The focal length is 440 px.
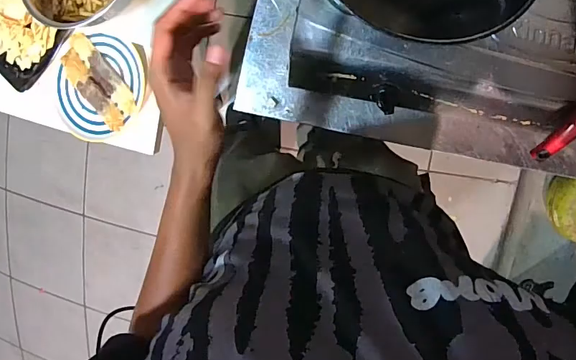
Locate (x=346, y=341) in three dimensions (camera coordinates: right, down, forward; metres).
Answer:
(0.032, 0.098, 0.252)

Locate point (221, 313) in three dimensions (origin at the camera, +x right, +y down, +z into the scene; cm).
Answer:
(-4.5, 8.9, 28.1)

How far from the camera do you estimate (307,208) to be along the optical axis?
1.342ft

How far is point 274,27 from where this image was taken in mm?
667

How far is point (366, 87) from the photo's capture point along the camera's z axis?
59.3cm

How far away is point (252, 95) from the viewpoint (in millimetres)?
694

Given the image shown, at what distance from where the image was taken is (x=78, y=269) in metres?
1.658

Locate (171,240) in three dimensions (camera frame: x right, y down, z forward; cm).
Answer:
(-11.1, 6.0, 41.0)

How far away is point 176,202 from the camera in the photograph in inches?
15.58

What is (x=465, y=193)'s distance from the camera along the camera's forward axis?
4.805 ft

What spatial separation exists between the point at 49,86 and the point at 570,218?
4.689 feet

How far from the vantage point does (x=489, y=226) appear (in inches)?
58.15

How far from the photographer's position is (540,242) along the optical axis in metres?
1.381
